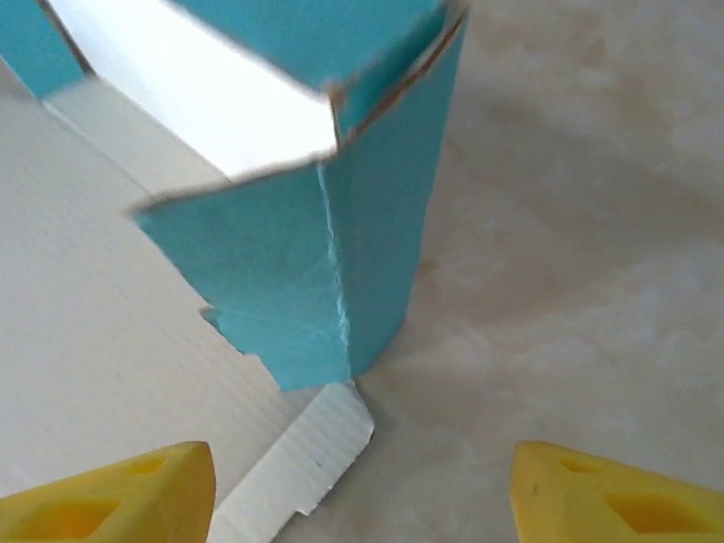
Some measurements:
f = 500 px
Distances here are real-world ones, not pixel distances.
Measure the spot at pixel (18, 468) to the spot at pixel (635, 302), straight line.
22.8 centimetres
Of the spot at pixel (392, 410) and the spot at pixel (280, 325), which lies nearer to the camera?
the spot at pixel (280, 325)
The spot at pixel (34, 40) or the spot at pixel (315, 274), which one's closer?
the spot at pixel (315, 274)
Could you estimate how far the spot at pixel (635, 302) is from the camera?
18.5 centimetres
